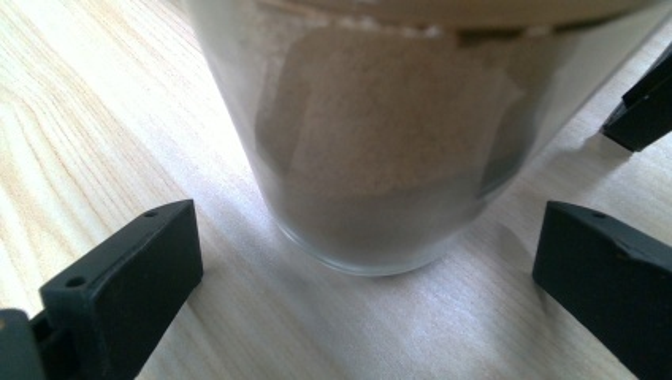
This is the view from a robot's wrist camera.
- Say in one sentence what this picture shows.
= The picture shows a close-up of a clear container with something brown inside, on a pale wood-grain surface between black gripper fingers.
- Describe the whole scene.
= A clear container with brown contents stands on a light wood-grain surface, with its top cut off by the edge of the photo. Black gripper fingers are visible to the left and right of it, and another dark object shows at the upper right.
- Find the distance between the jar located at (x=381, y=159) and the camera. I need it in meters.
= 0.063
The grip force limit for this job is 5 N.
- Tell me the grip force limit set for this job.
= The grip force limit is 5 N.
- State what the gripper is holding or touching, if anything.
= The gripper doesn't appear to be holding or touching anything.
